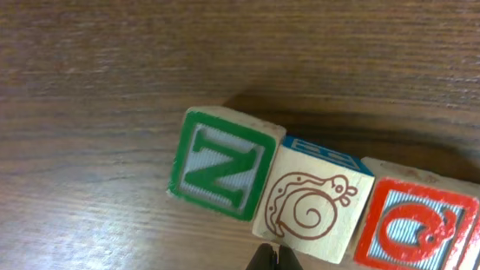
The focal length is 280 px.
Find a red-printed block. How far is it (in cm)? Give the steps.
Pixel: (421, 216)
Edge pixels: (367, 217), (464, 243)
Apparent size = √((464 - 367)² + (243 - 217)²) = 100 px
True size ≈ 2.9 cm
Distance = focal length · true size / apparent size = 280 · 2.9 / 100 = 8.1 cm
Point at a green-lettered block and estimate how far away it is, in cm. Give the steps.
Pixel: (230, 141)
Edge pixels: (179, 144), (266, 175)
Apparent size = √((266 - 179)² + (175 - 144)²) = 92 px
True size ≈ 2.9 cm
Distance = focal length · true size / apparent size = 280 · 2.9 / 92 = 8.8 cm
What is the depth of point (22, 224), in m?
0.14
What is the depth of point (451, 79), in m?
0.10
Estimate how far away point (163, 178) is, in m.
0.12
